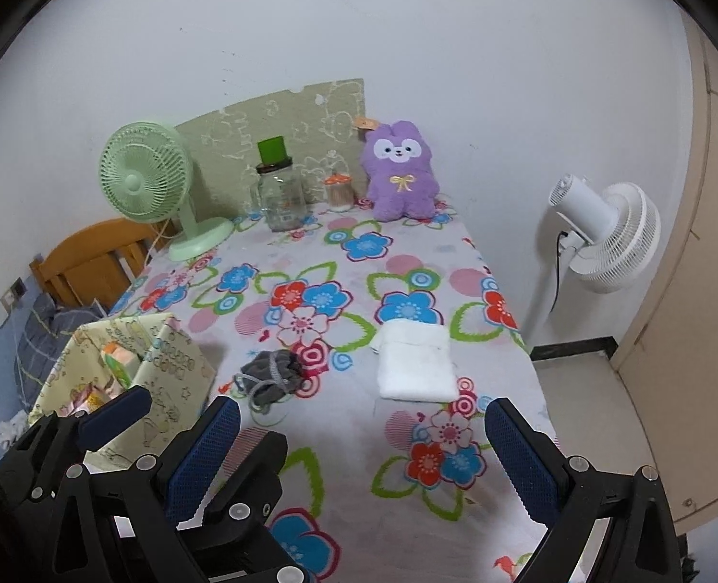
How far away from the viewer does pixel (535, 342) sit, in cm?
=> ~97.2 cm
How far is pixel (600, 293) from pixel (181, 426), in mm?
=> ~772 mm
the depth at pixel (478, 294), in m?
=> ~0.354 m
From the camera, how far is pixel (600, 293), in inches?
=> ~19.7 in
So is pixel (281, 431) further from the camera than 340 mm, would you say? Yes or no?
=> no
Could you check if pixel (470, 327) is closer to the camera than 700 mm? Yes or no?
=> yes
